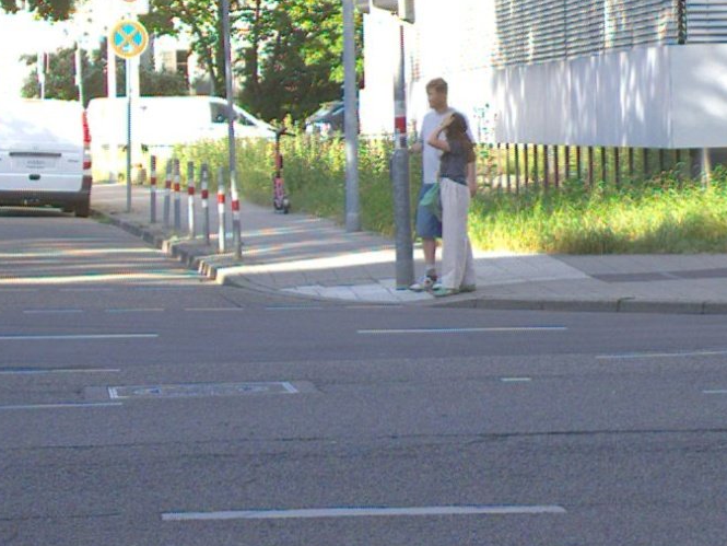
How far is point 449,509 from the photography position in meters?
14.0

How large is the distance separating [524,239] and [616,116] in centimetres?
1232

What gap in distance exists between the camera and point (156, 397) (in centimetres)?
1991

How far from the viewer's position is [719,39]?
137ft

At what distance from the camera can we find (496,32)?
218ft

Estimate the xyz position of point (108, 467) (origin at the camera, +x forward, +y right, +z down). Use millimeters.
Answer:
(15956, -1083, 818)

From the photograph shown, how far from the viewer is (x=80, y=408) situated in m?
19.2

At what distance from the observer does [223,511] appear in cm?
1406

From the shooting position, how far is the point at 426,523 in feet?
44.9

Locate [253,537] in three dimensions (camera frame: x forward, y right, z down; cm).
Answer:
(1328, -39, 93)

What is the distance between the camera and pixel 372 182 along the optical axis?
51.7 m

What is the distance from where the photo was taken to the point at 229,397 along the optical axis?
774 inches

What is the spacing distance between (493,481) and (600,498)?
86cm

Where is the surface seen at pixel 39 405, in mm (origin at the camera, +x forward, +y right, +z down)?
(19262, -1659, 674)
